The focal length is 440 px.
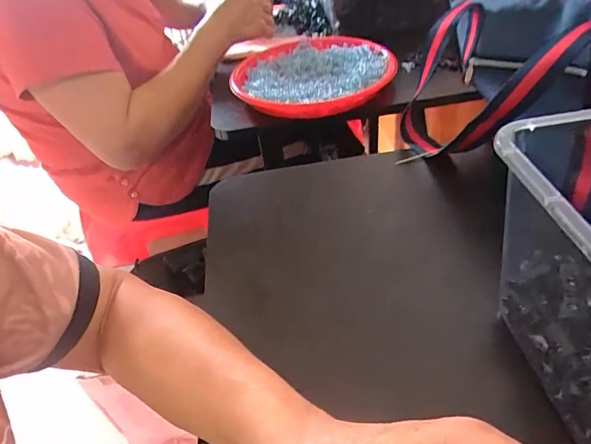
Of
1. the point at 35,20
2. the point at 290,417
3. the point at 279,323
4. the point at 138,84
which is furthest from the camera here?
the point at 138,84

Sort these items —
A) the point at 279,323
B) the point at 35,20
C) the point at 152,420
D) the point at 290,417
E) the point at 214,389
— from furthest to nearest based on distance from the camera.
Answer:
the point at 152,420
the point at 35,20
the point at 279,323
the point at 214,389
the point at 290,417

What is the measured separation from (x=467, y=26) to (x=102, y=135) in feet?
1.756

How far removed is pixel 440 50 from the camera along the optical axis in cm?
49.1

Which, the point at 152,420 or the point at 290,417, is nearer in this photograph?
the point at 290,417

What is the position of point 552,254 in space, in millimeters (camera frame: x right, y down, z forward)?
(182, 23, 311)

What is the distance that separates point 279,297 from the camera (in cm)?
38.1

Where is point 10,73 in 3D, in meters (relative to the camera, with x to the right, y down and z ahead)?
(-0.409, -0.212, 0.630)

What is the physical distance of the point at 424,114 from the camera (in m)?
0.684

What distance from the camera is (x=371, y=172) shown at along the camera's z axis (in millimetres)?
491

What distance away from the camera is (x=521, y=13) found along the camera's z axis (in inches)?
16.25

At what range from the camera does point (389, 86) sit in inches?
24.83

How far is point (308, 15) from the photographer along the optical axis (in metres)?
0.909

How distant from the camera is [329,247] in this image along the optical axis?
0.423 m

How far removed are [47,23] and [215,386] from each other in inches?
23.81

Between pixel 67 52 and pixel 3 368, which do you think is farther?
pixel 67 52

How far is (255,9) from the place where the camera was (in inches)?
29.61

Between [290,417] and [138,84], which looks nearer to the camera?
[290,417]

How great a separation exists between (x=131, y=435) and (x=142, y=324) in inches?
24.69

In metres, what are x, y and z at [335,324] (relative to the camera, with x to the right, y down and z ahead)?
(0.035, 0.090, 0.385)

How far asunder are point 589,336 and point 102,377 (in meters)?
0.659

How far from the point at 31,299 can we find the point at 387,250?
287 mm

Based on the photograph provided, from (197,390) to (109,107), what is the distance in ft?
1.788
